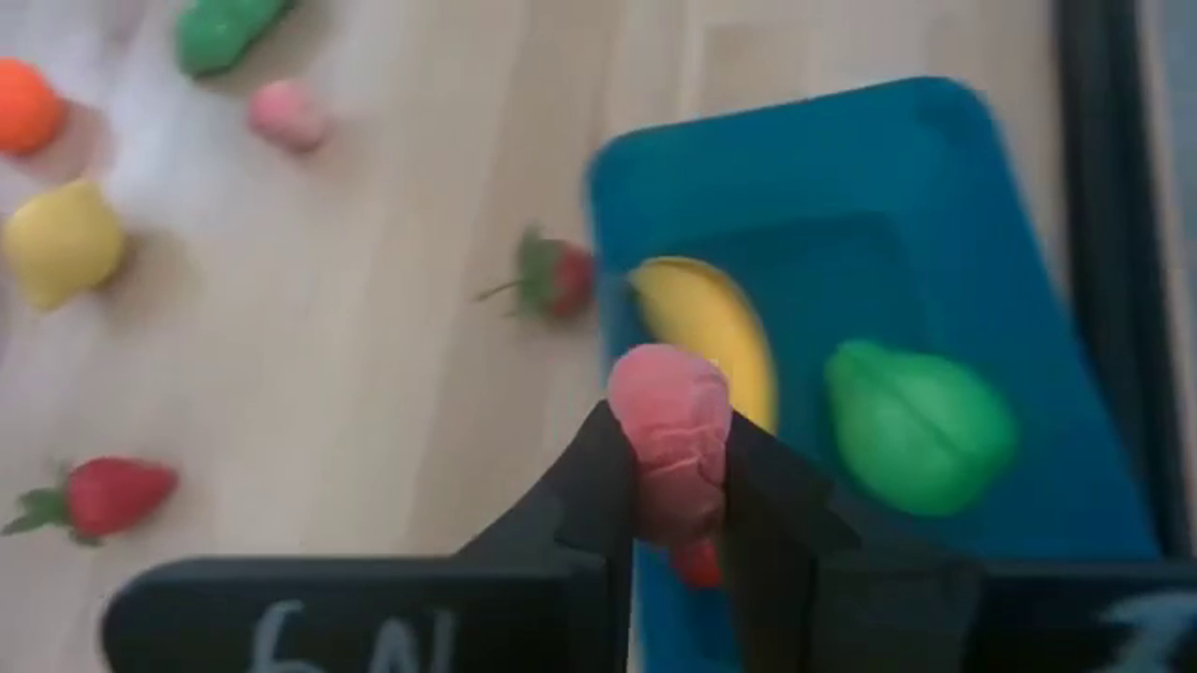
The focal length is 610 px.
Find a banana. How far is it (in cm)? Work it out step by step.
Position in the image: (696, 309)
Endpoints: (642, 263), (775, 381)
Span in the image = √((775 - 642)² + (381 - 263)²) = 178 px
Actual span ≈ 6.4 cm
Distance from the camera = focal length × actual span / span in the image = 610 × 6.4 / 178 = 21.9 cm
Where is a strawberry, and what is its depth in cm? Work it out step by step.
Position in the image: (115, 488)
Endpoints: (71, 469), (104, 536)
Span in the image = √((104 - 71)² + (536 - 469)²) = 75 px
Actual span ≈ 3.0 cm
Distance from the camera = focal length × actual span / span in the image = 610 × 3.0 / 75 = 24.4 cm
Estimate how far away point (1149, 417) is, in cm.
19.8
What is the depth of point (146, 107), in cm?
33.0
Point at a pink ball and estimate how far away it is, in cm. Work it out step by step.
Position in the image: (666, 386)
Endpoints: (657, 344), (700, 538)
Span in the image = √((700 - 657)² + (538 - 344)²) = 199 px
Actual span ≈ 3.0 cm
Distance from the camera = focal length × actual span / span in the image = 610 × 3.0 / 199 = 9.2 cm
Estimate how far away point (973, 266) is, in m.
0.197
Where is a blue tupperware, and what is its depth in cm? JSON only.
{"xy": [836, 195], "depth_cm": 23.7}
